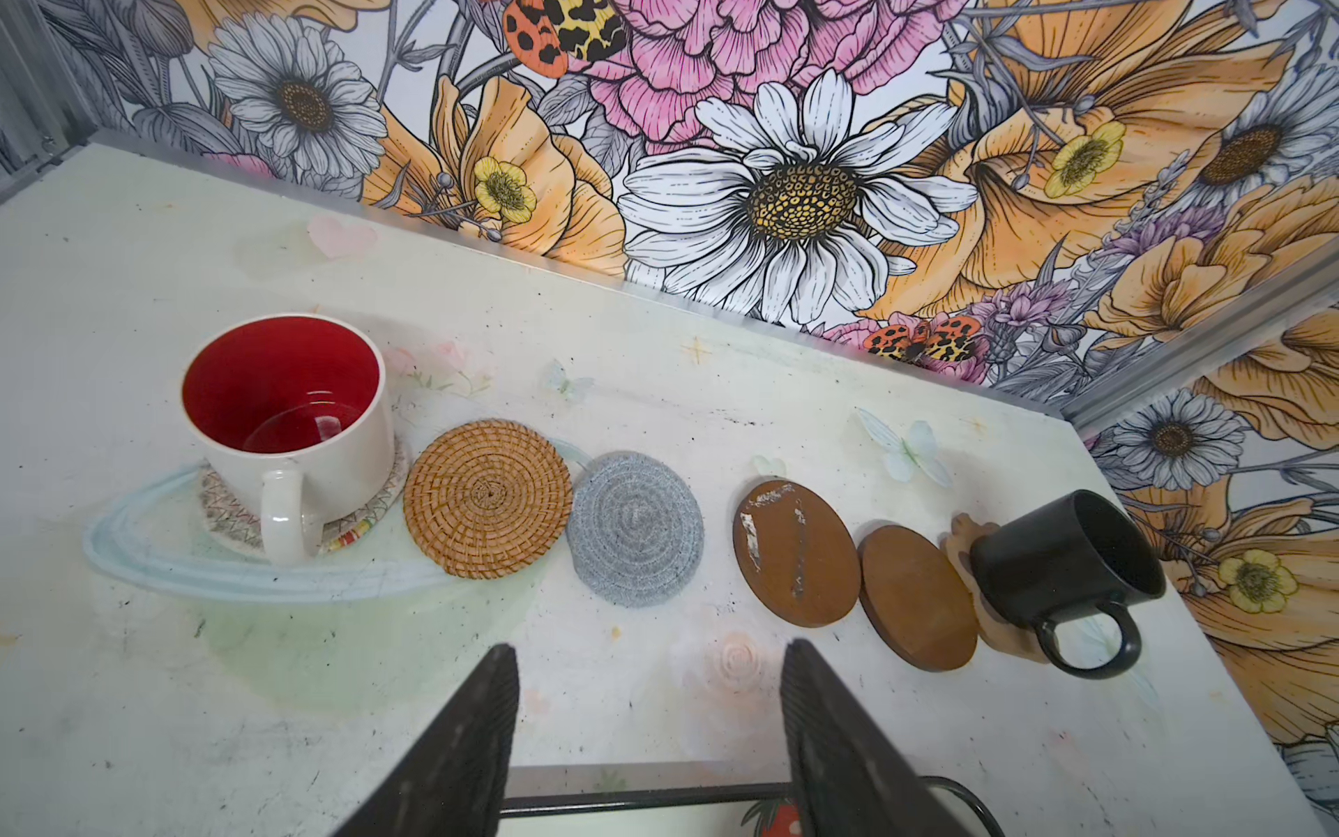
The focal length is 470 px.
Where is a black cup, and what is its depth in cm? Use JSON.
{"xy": [1067, 565], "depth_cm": 36.4}
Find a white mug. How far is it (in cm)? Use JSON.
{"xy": [286, 405], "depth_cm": 28.9}
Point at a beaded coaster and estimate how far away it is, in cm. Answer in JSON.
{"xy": [634, 530], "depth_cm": 34.1}
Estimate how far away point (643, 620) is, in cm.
31.3
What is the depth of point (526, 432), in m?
0.35
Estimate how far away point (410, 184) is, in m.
0.45
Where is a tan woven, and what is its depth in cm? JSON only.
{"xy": [490, 480], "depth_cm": 32.6}
